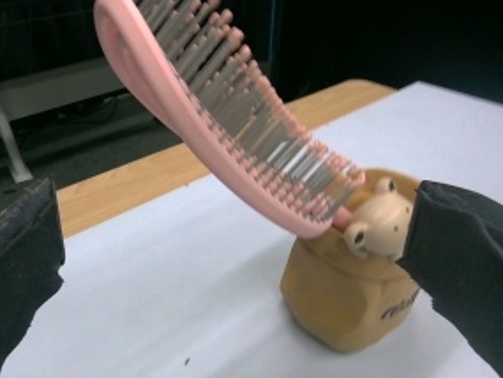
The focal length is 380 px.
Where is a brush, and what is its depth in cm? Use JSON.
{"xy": [179, 57], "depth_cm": 10.2}
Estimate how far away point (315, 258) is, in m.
0.200
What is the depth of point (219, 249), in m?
0.290
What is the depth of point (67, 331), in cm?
23.7
